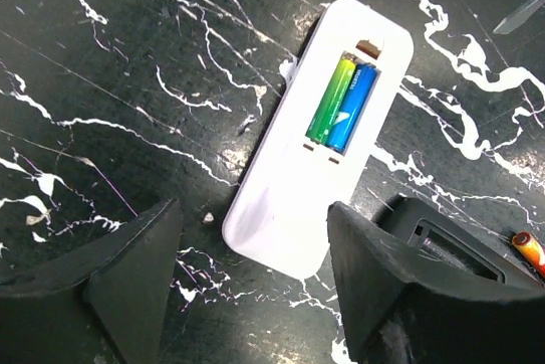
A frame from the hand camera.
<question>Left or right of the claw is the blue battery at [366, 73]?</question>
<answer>right</answer>
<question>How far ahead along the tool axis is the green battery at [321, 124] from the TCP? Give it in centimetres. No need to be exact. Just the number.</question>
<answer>5</answer>
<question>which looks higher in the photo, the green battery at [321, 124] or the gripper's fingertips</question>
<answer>the green battery at [321, 124]</answer>
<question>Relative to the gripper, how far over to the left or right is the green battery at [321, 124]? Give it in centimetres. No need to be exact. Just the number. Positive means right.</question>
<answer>3</answer>
